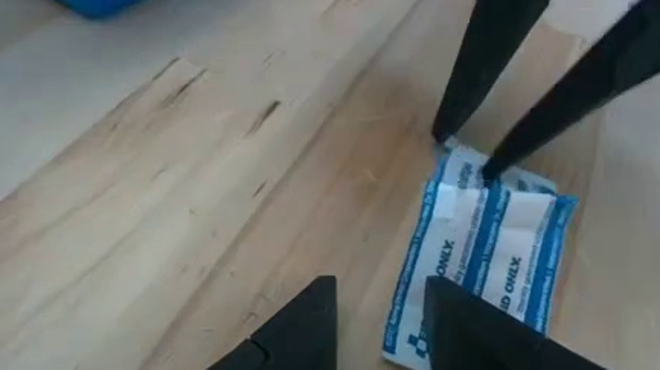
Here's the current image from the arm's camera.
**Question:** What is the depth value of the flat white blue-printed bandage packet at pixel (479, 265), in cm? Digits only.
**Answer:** 12.5

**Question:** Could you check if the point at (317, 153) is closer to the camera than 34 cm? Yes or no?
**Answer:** yes

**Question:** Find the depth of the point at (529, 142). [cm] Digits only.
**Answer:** 13.4

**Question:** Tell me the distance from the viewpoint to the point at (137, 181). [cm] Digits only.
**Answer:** 13.2

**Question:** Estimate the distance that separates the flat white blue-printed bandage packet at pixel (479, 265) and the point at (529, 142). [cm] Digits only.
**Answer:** 3.7

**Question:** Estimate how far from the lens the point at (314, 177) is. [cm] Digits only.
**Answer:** 14.0

